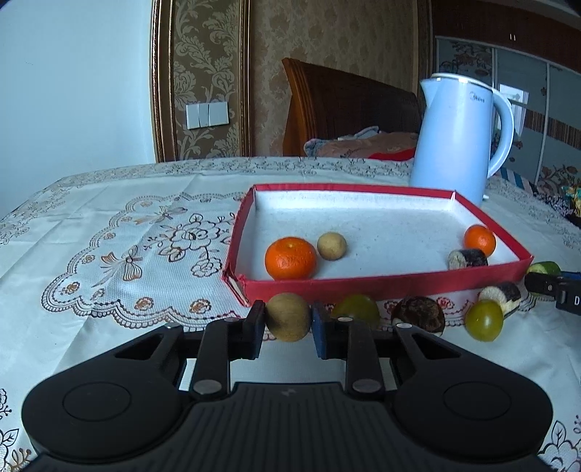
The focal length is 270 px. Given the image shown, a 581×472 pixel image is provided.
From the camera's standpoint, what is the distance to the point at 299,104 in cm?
111.0

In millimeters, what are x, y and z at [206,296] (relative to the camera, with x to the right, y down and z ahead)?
(-67, 45, 215)

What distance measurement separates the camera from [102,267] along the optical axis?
241mm

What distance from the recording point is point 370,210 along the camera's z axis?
35.8cm

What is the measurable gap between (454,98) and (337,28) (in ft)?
4.459

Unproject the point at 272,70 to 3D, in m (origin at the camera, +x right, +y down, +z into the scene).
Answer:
(-0.066, -0.775, 1.060)

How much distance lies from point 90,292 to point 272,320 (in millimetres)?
193

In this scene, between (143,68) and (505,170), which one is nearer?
(143,68)

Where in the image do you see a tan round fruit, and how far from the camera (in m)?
(288, 317), 0.138 m

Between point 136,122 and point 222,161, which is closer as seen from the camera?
point 222,161

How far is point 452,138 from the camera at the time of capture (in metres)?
0.358

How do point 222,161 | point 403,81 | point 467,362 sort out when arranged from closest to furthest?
point 467,362 → point 222,161 → point 403,81

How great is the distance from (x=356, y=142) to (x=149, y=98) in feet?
3.043

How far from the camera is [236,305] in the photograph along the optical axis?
0.208 m

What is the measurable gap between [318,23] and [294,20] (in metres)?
0.193

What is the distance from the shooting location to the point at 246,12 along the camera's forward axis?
78.8 centimetres

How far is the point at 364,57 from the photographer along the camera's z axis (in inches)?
58.57

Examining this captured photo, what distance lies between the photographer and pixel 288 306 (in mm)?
140
